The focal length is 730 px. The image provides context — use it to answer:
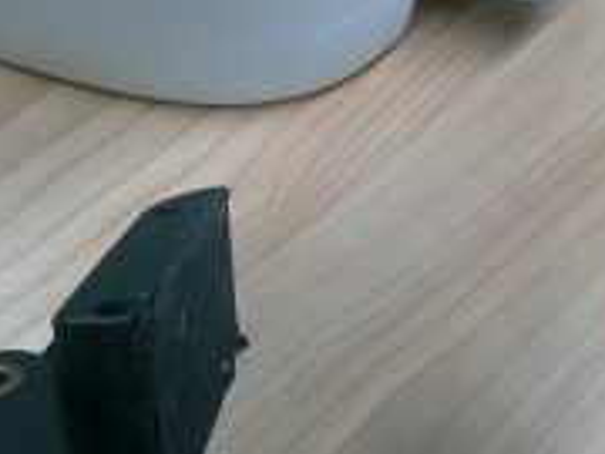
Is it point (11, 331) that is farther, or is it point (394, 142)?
point (394, 142)

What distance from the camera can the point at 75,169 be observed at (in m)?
0.168

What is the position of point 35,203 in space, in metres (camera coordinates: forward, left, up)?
(0.163, 0.056, 0.005)

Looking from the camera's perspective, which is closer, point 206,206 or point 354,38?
point 206,206

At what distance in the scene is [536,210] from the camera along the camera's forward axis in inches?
6.13

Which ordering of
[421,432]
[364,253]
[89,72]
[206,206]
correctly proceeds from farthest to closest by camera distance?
[89,72], [364,253], [421,432], [206,206]

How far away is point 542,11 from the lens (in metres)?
0.189

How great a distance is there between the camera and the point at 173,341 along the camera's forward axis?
8.2cm

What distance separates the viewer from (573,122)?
16.9 centimetres

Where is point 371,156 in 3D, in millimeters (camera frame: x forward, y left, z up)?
(166, -16, 16)

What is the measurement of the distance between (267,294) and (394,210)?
0.033 metres

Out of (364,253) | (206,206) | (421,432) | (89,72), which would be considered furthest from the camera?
(89,72)

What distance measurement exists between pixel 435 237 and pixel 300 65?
0.159 ft

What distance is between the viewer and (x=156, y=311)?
0.078 meters

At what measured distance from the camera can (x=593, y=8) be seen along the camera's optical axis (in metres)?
0.189

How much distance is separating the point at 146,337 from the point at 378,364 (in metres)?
0.072

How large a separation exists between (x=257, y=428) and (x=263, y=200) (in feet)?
0.166

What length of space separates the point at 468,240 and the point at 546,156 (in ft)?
0.098

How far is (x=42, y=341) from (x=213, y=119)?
0.062 m

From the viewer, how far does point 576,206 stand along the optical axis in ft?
0.511

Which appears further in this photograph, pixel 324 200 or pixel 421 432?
pixel 324 200

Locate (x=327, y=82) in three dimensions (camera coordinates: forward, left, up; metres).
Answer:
(0.173, -0.006, 0.034)

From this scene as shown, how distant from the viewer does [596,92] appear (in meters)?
0.173
